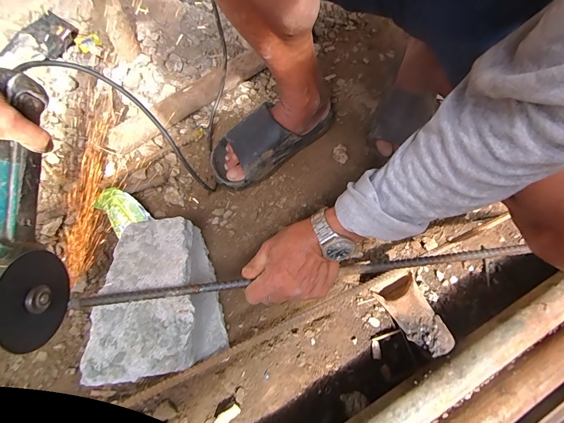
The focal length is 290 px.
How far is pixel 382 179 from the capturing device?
29.3 cm

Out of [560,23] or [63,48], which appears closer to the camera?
[560,23]

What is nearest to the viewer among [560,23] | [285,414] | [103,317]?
[560,23]

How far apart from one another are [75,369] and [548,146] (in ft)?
1.96

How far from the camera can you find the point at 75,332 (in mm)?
438

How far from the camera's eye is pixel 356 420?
35.1 centimetres

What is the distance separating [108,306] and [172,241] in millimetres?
107

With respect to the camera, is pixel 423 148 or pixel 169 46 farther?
pixel 169 46

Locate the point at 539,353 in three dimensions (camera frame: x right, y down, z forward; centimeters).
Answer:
(33.1, 18.3, 37.3)

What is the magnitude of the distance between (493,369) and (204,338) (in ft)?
1.24

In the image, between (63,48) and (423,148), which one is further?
(63,48)

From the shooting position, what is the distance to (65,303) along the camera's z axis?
338mm

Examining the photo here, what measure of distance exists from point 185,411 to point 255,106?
1.787 ft

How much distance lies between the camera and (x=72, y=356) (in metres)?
0.43

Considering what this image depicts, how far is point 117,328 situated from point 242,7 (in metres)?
0.38

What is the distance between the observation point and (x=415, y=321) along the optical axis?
0.40 metres

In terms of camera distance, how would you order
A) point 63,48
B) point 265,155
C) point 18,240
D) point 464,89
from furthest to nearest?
point 63,48 > point 265,155 > point 18,240 > point 464,89

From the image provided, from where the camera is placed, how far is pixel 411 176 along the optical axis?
273 mm

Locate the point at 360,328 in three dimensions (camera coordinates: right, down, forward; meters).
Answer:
(0.118, 0.177, 0.440)

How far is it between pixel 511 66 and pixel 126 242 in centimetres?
45.3

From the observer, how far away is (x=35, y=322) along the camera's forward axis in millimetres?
297

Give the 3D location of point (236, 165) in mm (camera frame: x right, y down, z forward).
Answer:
(-81, -82, 518)

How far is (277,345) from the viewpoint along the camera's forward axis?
1.390 ft
